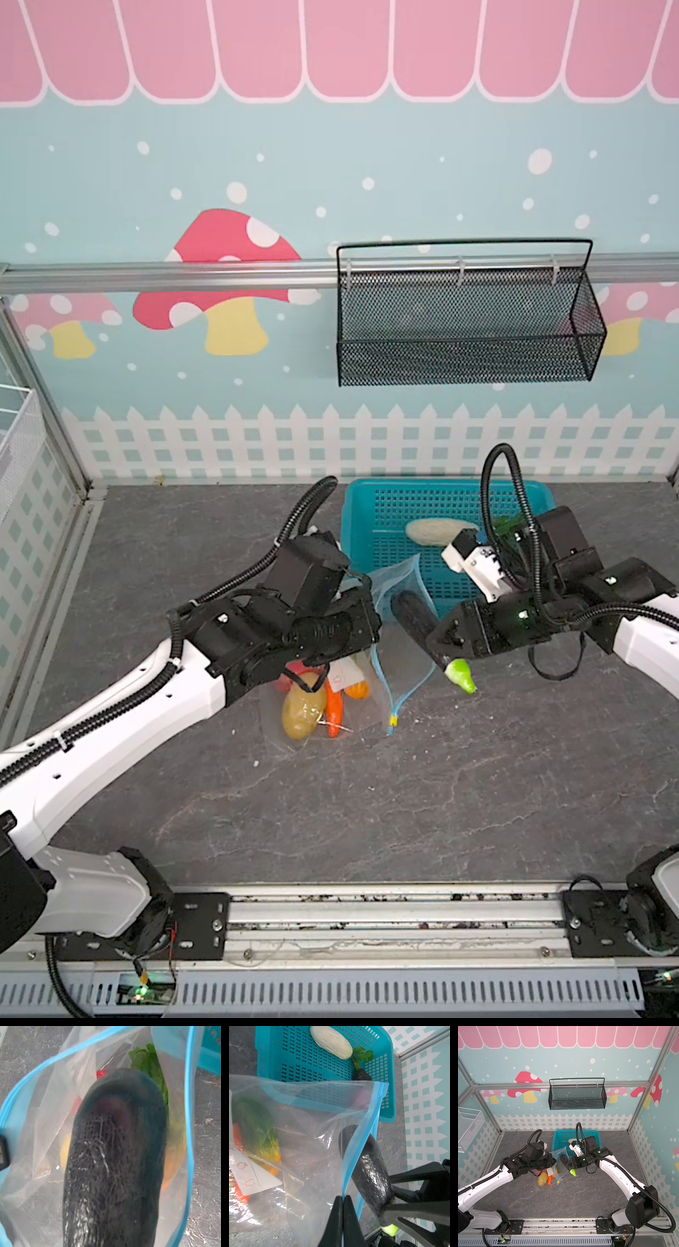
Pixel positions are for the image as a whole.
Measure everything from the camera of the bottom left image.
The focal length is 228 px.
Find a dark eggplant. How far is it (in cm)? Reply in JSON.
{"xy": [112, 1182], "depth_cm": 8.0}
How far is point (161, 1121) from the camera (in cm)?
9.0
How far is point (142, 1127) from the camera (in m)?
0.08
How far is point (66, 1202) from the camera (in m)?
0.09
